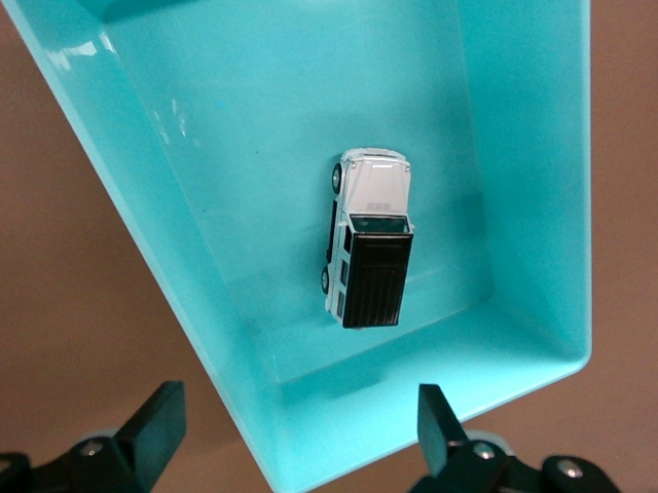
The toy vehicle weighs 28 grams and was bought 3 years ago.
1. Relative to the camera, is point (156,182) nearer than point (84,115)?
nope
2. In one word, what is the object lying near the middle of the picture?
Car
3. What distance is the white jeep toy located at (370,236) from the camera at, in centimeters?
approximately 26.0 cm
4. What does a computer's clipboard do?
It temporarily holds something you have copied or cut so you can paste it elsewhere.
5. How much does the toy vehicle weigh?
The toy vehicle weighs 28 grams.
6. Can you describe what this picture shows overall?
A small toy vehicle in white and black sits inside a turquoise plastic bin on a plain brown surface. Two black gripper fingers reach in from the bottom of the view.
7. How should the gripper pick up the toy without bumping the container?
Come straight down from above and close gently on the toy's two long sides, keeping clear of the container's walls.
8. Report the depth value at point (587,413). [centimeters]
approximately 46.9 cm
